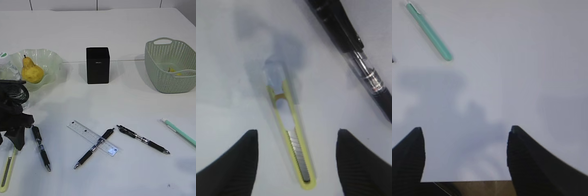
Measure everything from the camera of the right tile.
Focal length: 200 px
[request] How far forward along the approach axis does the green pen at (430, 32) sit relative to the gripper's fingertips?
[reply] 8.6 inches ahead.
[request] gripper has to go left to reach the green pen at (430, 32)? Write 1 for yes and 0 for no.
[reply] 1
